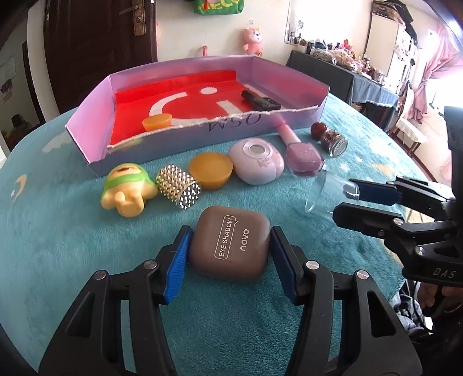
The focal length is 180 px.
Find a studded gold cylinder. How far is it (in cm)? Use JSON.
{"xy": [179, 185], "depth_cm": 12.7}
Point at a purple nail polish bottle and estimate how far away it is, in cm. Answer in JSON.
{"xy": [301, 156], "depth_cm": 16.3}
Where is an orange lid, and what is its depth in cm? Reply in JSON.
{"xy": [156, 121], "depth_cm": 18.8}
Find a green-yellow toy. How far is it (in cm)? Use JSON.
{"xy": [126, 188], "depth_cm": 11.0}
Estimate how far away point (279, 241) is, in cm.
9.4
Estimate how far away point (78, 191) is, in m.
0.139
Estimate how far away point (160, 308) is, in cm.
8.6
